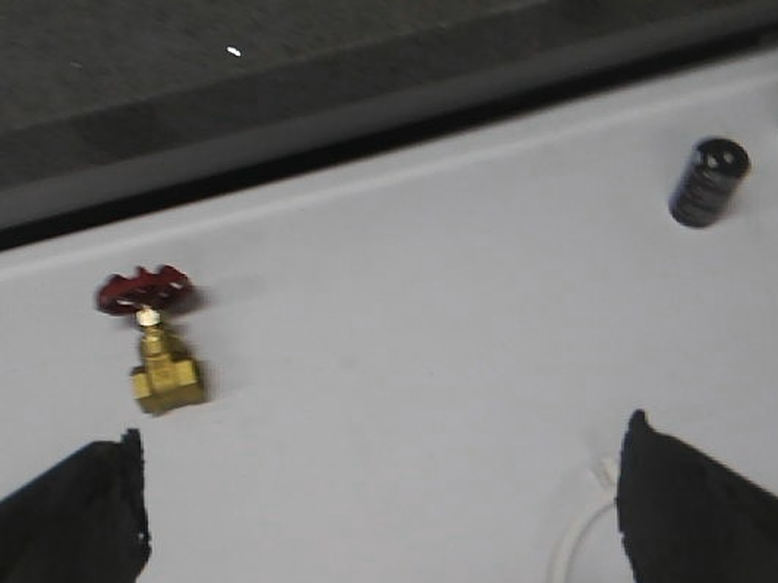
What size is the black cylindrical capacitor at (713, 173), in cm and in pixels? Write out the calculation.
Actual size ≈ 5.2 cm
Edges: (688, 224), (730, 141)
Size in the image = sqrt((730 - 688)^2 + (224 - 141)^2) = 93 px
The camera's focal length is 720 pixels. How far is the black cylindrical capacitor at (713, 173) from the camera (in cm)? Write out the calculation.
Distance = focal length * actual size / size in the image = 720 * 5.2 / 93 = 40.3 cm
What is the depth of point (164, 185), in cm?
44.9
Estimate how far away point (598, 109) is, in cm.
47.1
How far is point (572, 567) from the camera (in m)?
0.35
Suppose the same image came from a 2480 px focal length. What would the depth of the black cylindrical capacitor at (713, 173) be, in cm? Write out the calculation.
Distance = focal length * actual size / size in the image = 2480 * 5.2 / 93 = 138.7 cm
